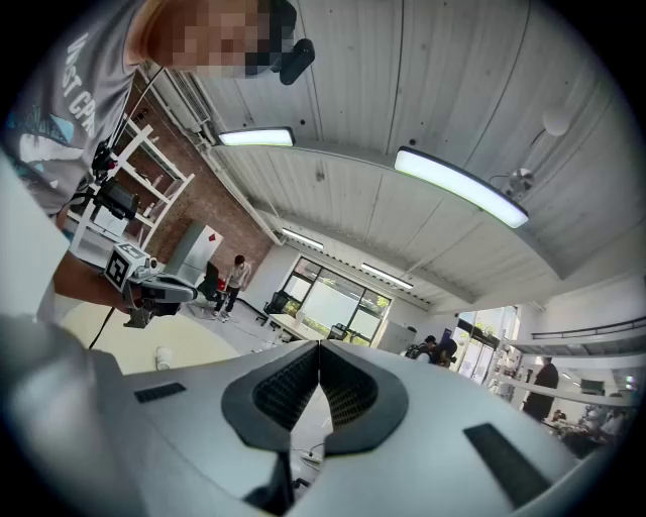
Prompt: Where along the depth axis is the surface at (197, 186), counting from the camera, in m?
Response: It's about 2.501 m away.

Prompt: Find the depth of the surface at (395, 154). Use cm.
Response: Approximately 124.7 cm.

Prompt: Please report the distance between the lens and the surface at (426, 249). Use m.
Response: The depth is 2.188 m.

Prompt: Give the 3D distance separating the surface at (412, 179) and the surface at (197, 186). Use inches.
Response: Estimated: 147.1 in.

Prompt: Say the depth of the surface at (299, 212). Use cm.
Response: Roughly 345.1 cm.

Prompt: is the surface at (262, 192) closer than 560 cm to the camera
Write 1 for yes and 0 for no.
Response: 1

